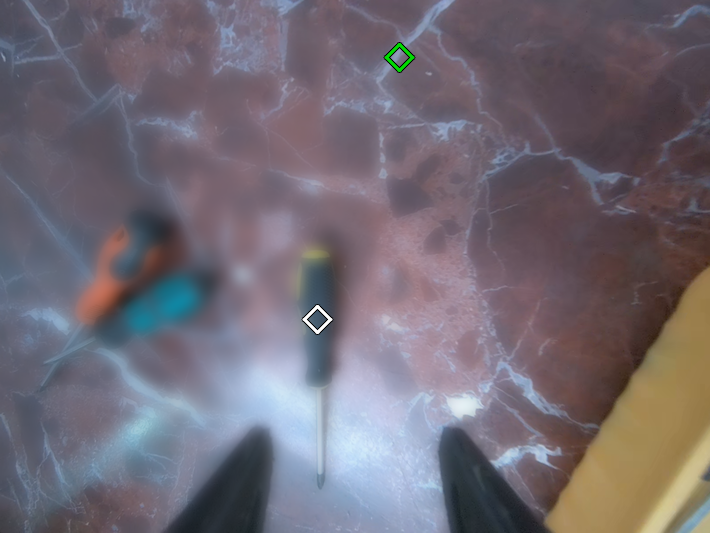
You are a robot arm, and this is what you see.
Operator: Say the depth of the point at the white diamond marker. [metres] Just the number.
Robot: 0.185
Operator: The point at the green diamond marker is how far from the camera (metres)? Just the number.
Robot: 0.189
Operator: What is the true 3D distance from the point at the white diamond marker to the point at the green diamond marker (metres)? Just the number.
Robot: 0.161
